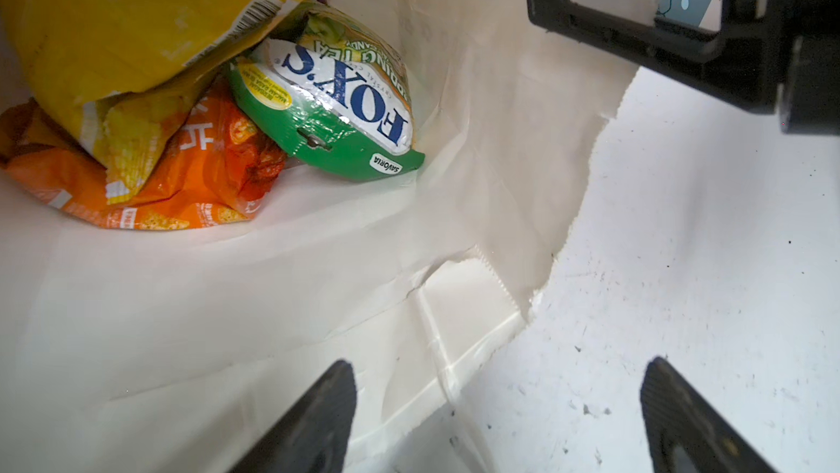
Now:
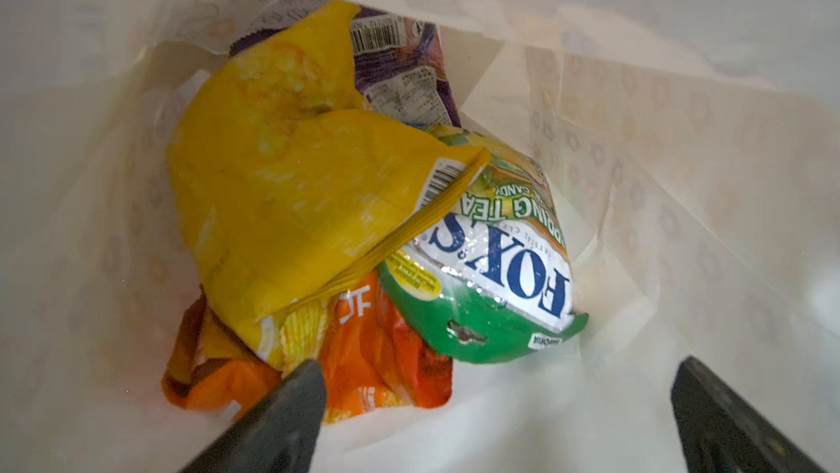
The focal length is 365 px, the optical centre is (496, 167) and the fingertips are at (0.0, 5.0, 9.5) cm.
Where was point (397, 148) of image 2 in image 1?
out of view
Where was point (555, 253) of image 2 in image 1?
[396, 98]
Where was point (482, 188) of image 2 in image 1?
[335, 41]
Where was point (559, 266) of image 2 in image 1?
[399, 109]
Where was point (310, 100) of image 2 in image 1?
out of view
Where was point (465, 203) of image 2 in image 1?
[318, 48]
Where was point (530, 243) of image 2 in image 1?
[372, 82]
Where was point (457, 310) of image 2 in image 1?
[306, 120]
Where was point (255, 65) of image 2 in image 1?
out of view
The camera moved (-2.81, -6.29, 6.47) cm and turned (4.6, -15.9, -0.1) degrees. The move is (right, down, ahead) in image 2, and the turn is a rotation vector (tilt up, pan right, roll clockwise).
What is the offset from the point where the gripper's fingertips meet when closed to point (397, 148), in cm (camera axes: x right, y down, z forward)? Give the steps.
Same point in image 1: out of view, so can't triangulate
Depth ~ 13.8 cm
Right of the camera = (x - centre x) * depth / focal length = (397 - 496) * 13.8 / 365 = -3.7 cm
Down from the camera = (y - centre y) * depth / focal length = (148 - 167) * 13.8 / 365 = -0.7 cm
Offset = (right, down, depth) - fingertips = (-3.7, -0.7, 13.8) - (0.0, 5.0, 9.5) = (-3.7, -5.7, 4.3) cm
Would closing now pinch that exact spot? no
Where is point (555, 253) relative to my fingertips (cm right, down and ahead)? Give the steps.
Same point in image 1: (396, 98)
Lens distortion: small, but non-square pixels can throw off triangulation
Depth ~ 17.6 cm
Right of the camera ~ 2.8 cm
Down from the camera ~ 3.9 cm
Offset = (right, down, depth) - fingertips = (2.8, 3.9, 17.6) - (0.0, 5.0, 9.5) = (2.8, -1.1, 8.1) cm
Would closing now pinch that exact spot? no
